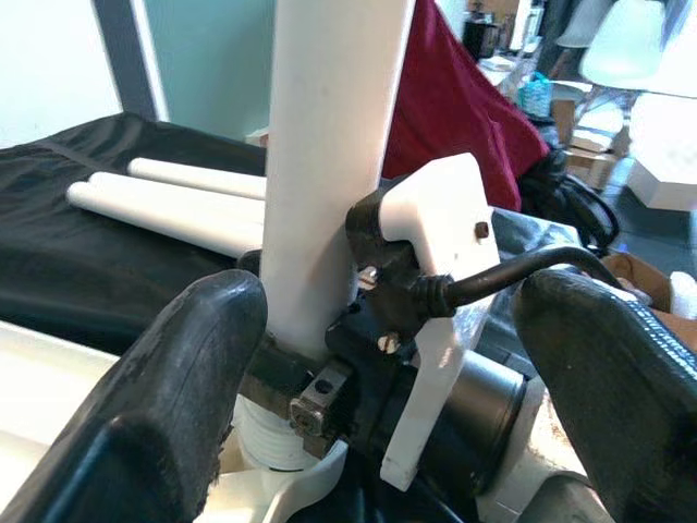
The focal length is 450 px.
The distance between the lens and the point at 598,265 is twelve centimetres.
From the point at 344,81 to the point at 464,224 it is six centimetres.
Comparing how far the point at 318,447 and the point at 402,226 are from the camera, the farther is the point at 318,447.
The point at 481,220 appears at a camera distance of fourteen centimetres.
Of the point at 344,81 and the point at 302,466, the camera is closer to the point at 344,81.
